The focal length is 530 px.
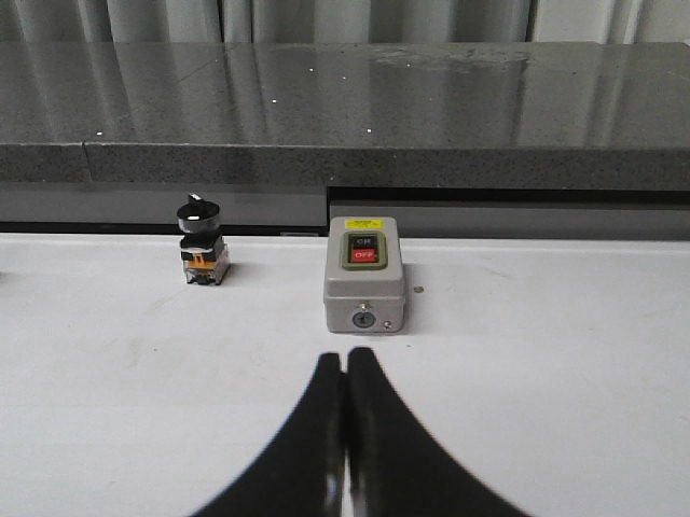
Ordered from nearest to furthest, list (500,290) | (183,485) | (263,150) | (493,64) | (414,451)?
(414,451) → (183,485) → (500,290) → (263,150) → (493,64)

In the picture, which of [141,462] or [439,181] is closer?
[141,462]

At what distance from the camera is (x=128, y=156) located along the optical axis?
49.1 cm

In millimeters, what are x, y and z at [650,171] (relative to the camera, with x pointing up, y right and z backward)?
(65, 269, -466)

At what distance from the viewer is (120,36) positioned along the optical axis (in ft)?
3.415

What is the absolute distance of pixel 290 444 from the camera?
0.077 metres

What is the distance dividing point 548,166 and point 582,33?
66.8 centimetres

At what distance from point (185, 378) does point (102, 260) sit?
19.5 centimetres

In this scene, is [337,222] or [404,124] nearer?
[337,222]

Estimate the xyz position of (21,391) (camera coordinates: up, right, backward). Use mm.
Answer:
(-94, -207, -346)

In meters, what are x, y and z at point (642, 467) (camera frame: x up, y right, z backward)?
(-0.121, 0.163, -0.291)

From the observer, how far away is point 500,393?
0.340 m

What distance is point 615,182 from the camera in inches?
18.61

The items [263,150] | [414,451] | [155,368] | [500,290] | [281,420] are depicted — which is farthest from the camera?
[263,150]

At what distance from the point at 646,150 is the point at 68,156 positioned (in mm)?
514

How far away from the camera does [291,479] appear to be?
0.068 m

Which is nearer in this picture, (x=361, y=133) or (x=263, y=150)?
(x=263, y=150)

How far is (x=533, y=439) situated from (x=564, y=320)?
12.6 centimetres

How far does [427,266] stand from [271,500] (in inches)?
16.64

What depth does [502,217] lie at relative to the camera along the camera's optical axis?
51.2 cm

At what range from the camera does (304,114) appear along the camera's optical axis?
571 millimetres

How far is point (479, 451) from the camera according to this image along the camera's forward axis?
0.988 feet

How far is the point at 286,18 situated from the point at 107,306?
78.2 cm
